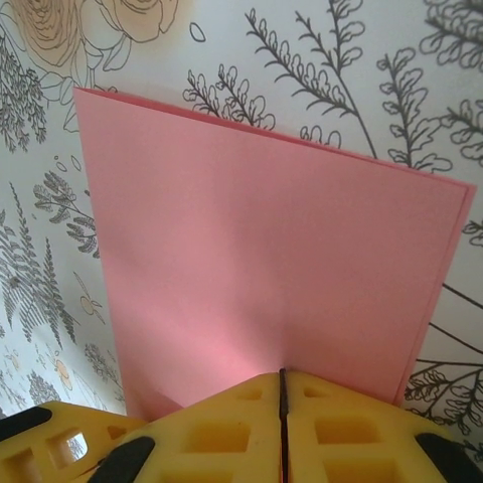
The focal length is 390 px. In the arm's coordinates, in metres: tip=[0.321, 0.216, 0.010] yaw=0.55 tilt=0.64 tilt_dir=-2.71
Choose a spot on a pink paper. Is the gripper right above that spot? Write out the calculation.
Pink paper: pixel (261, 251)
Spot straight below the gripper: (285, 388)
Error right in the image: about -0.005 m
Error up in the image: about 0.035 m
Image right, in the arm's axes = (cos(yaw), sin(yaw)) = (cos(0.55), sin(0.55)) = (0.853, 0.523)
Image up, in the arm's axes = (-sin(yaw), cos(yaw)) = (-0.523, 0.853)
Move = error right * image right + error up * image up = -0.005 * (0.853, 0.523) + 0.035 * (-0.523, 0.853) = (-0.023, 0.027) m
Target = tip + move = (0.321, 0.216) + (-0.023, 0.027) = (0.298, 0.243) m
Length of the move = sqrt((-0.023)^2 + 0.027^2) = 0.035 m
Lined up (within 0.02 m)? 0.035 >= 0.02, so no
